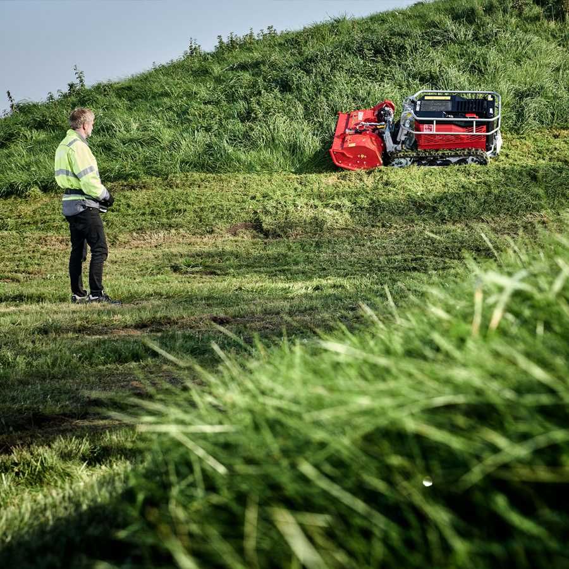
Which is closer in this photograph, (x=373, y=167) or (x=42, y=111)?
(x=373, y=167)

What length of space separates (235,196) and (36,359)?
8.04 meters

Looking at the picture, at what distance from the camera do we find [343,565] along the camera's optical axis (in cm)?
147

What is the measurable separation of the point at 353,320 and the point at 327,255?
4144 mm

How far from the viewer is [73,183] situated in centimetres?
750

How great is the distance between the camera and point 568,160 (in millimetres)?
12352

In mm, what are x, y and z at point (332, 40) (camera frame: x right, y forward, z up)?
(1396, 19547, 7052)

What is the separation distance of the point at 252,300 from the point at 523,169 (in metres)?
7.09

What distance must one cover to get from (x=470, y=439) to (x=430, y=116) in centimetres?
1172

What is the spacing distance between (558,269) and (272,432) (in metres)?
1.16

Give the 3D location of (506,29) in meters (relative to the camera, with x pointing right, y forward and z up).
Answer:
(5.95, 18.19, 6.85)

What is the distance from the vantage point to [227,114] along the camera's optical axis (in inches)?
647

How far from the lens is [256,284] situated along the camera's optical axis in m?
7.86

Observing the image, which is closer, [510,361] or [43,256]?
[510,361]

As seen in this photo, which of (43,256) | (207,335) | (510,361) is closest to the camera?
(510,361)

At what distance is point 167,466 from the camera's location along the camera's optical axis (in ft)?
6.42

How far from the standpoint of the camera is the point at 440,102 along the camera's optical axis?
42.0ft

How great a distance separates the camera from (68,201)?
24.5ft

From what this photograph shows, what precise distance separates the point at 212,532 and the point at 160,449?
18.8 inches

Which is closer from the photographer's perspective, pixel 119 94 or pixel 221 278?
pixel 221 278

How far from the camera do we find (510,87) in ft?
50.7

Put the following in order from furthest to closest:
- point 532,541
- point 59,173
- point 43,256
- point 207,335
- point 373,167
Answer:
1. point 373,167
2. point 43,256
3. point 59,173
4. point 207,335
5. point 532,541

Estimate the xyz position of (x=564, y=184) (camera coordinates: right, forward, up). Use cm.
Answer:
(469, 1134, 167)
